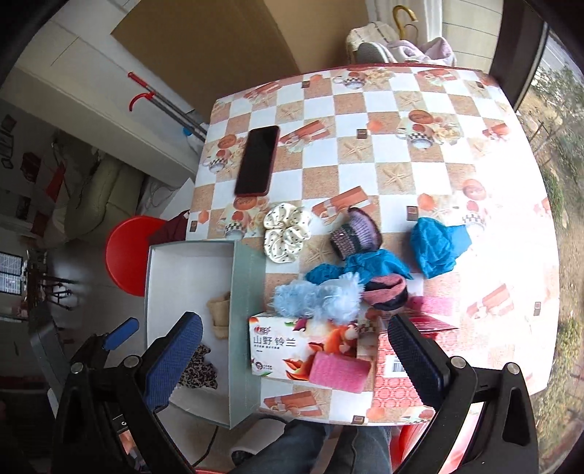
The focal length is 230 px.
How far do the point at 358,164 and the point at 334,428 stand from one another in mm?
799

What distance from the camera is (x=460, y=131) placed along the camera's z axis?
11.91 inches

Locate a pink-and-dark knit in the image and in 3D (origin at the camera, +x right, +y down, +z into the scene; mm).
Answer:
(384, 292), at (113, 54, 263)

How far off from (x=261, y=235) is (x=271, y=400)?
297 millimetres

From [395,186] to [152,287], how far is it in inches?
18.39

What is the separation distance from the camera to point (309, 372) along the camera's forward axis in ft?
0.869

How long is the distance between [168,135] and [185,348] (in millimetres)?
1202

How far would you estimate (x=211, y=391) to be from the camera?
0.359 meters

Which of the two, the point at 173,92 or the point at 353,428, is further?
the point at 173,92

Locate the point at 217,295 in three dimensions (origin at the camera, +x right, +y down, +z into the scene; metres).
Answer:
(-0.145, 0.088, 0.399)

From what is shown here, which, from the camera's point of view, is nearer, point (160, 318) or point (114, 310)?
point (160, 318)

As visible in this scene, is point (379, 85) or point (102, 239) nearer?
point (379, 85)

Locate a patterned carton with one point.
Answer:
(394, 379)

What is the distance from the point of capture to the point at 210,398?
0.336m

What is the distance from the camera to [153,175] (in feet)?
3.605

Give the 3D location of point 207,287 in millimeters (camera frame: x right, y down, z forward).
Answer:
(-168, 75, 410)

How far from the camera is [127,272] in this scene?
2.198 ft

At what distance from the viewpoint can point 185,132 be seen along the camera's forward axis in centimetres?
101.7

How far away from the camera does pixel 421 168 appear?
12.72 inches
